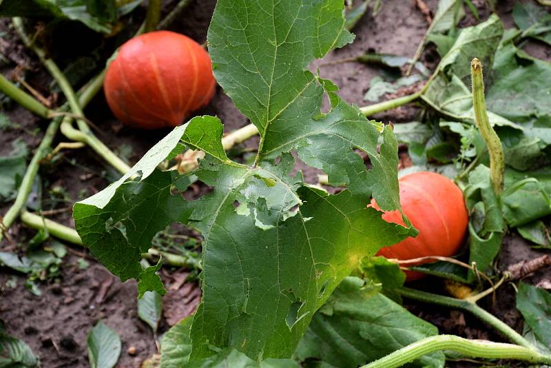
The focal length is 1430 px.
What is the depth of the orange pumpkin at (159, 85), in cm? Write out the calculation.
Edge pixels: (103, 81), (216, 81)
Actual size ≈ 15.0 cm
Size in pixels = 216 − 103 = 113 px
Depth = focal length × actual size / size in pixels = 1430 × 15.0 / 113 = 189.8 cm
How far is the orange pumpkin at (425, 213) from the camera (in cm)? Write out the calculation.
Edge pixels: (381, 215), (468, 215)
Actual size ≈ 10.3 cm
Size in pixels = 468 − 381 = 87 px
Depth = focal length × actual size / size in pixels = 1430 × 10.3 / 87 = 169.3 cm
